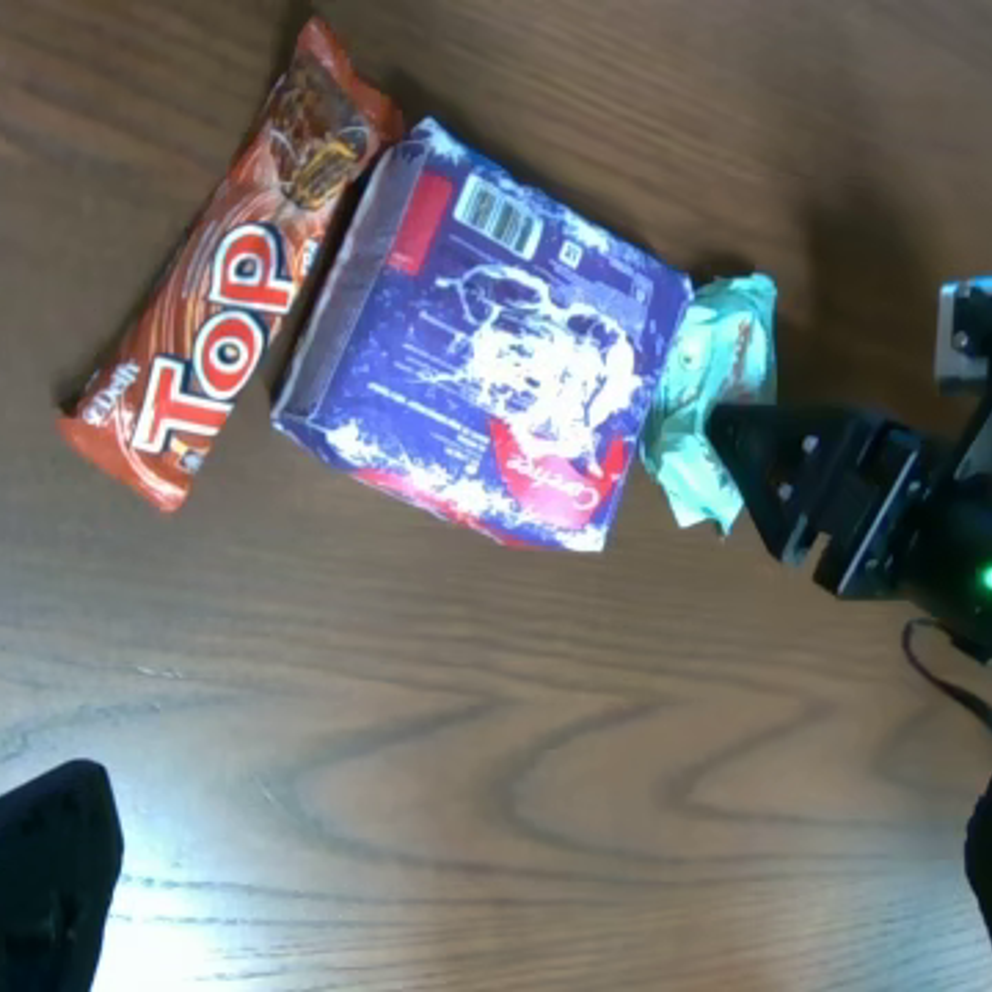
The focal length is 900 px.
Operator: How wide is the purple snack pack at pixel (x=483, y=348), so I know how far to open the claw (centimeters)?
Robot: approximately 12.6 cm
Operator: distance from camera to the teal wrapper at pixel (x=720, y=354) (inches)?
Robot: approximately 15.3 in
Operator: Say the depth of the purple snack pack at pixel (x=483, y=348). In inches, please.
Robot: approximately 12.5 in
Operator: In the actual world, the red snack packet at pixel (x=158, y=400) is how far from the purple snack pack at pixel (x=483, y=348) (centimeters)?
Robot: approximately 11.2 cm
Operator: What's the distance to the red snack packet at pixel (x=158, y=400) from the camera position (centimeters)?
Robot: approximately 30.2 cm
